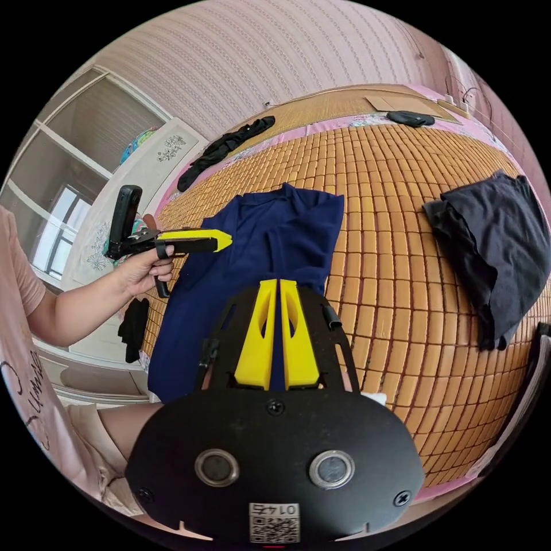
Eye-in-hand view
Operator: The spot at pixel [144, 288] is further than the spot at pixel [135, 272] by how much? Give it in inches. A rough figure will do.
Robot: around 1 inch
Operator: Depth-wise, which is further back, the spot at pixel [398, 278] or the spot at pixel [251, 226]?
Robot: the spot at pixel [251, 226]
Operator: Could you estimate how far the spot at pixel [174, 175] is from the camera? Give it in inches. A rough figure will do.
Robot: around 43 inches
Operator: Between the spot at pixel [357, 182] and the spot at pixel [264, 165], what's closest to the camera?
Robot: the spot at pixel [357, 182]
